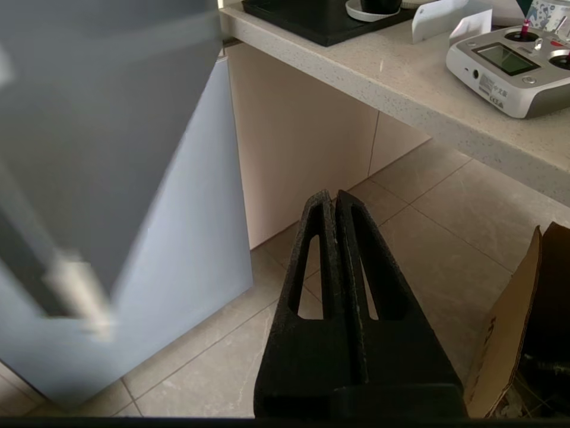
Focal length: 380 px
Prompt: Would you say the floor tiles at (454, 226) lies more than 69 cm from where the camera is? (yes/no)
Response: yes

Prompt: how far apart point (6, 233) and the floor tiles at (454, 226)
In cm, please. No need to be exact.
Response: 140 cm

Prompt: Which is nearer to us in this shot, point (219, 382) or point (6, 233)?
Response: point (6, 233)

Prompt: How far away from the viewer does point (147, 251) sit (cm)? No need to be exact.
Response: 88 cm

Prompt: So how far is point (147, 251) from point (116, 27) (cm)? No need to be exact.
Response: 47 cm

